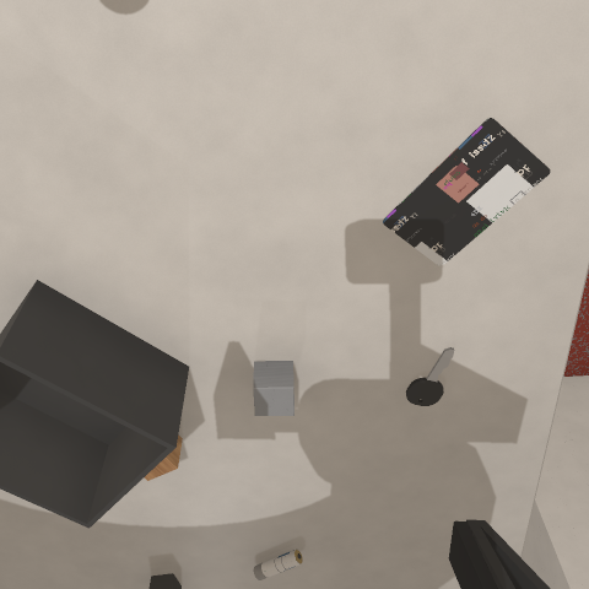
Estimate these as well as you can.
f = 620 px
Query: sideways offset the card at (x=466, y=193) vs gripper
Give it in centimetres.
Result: Right: 13.9 cm
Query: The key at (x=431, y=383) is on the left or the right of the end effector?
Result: Right
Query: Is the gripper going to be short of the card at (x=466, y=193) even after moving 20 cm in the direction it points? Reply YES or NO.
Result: YES
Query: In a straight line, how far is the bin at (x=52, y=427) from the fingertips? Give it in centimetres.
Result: Roughly 41.1 cm
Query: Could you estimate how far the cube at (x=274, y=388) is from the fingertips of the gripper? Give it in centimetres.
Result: Roughly 32.5 cm
